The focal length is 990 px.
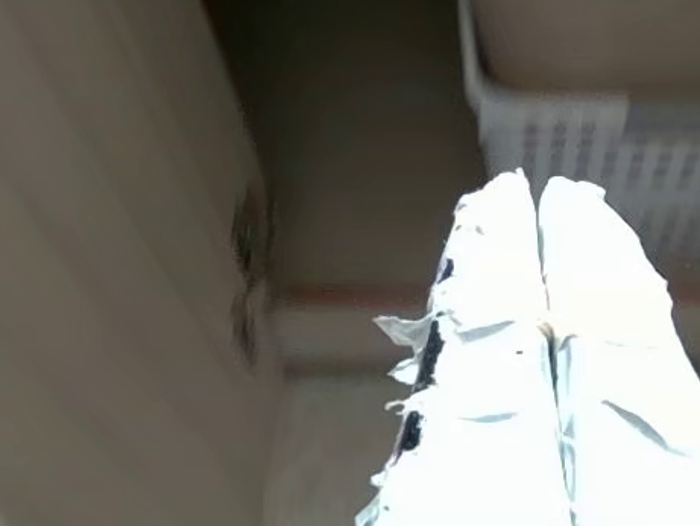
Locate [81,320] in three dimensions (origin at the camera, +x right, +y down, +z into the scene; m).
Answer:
(-0.099, 0.021, 0.382)

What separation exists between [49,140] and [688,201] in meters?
0.399

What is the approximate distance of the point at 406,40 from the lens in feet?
2.665

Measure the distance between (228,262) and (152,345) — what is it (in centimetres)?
12.4

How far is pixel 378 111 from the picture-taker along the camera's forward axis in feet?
2.560

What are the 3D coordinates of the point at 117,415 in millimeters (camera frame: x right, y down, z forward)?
(-95, 64, 425)

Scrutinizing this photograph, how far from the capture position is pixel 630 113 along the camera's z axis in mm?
525

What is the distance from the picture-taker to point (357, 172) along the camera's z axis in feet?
2.463

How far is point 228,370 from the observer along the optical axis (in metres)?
0.584

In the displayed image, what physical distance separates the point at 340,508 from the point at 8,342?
410mm

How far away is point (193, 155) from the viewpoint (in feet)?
1.667

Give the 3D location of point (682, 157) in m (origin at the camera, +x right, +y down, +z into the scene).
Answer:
(0.194, -0.061, 0.556)

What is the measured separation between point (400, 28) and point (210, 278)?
0.367 meters

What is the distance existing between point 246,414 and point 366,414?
0.131m

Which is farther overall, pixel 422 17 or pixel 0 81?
pixel 422 17

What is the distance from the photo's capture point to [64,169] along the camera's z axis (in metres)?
0.361

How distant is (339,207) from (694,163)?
272 mm

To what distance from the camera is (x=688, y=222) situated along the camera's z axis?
62.1 cm

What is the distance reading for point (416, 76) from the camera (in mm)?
793
